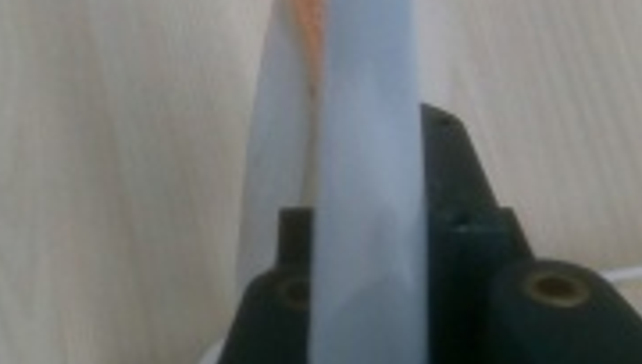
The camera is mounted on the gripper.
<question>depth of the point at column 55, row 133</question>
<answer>Somewhere near 31.9 centimeters.</answer>
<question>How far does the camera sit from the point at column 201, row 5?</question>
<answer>It's 32.9 centimeters away.</answer>
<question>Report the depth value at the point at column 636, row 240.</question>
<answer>About 34.6 centimeters.</answer>
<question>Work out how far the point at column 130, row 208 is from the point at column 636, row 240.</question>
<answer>Around 22.0 centimeters.</answer>
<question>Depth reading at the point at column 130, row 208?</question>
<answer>32.1 centimeters, roughly.</answer>
